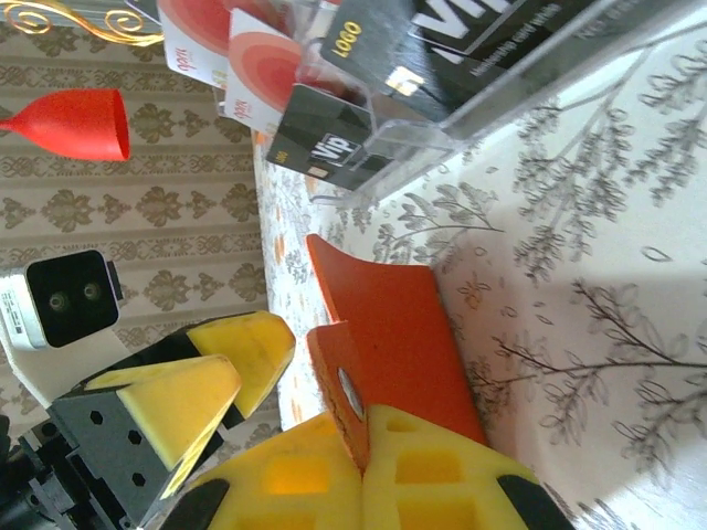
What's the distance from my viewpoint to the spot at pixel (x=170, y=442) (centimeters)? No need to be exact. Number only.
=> 16
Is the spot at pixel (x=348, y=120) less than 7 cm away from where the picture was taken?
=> no
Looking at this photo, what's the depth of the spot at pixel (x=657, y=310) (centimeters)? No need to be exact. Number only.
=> 9
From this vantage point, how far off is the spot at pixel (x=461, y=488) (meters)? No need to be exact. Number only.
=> 0.06
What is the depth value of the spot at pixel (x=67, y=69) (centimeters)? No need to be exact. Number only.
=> 69
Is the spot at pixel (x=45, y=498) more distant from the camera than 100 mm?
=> yes
